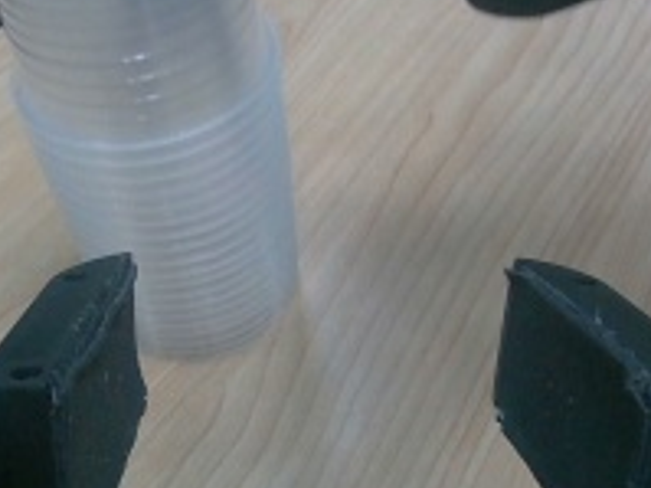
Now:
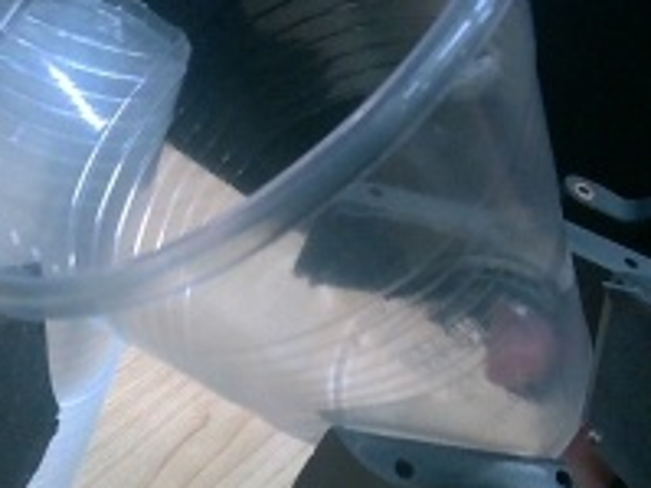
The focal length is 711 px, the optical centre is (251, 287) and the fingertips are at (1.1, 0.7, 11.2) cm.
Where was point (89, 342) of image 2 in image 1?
[237, 22]
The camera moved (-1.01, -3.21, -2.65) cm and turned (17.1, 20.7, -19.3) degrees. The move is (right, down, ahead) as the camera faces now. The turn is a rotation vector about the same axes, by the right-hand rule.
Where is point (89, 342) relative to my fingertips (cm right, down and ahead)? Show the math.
Match in image 1: (237, 22)
Lens distortion: small
Without the rotation = (237, 22) rotated by (-17.1, -20.7, 19.3) degrees = (35, 203)
Shift in y = 203 − 342 = -139 px
Pixels from centre = 203 − 287 = -84 px
Depth = (focal length × move down − pixels from centre × move ahead) ÷ shift = (711 × (-3.21) − (-84) × (-2.65)) ÷ (-139) = (-2282.31 − 222.6) ÷ (-139) = -2504.91 ÷ (-139) = 18.0 cm
Right of the camera = (x − centre x) × depth ÷ focal length = (89 − 251) × 18.0 ÷ 711 = -4.1 cm
Down from the camera = (y − centre y) × depth ÷ focal length = (342 − 287) × 18.0 ÷ 711 = 1.4 cm
From the fingertips = (right, down, depth) − fingertips = (-4.1, 1.4, 18.0) − (1.1, 0.7, 11.2) = (-5.2, 0.7, 6.8) cm
If I closed now, would that point be between the fingertips? no
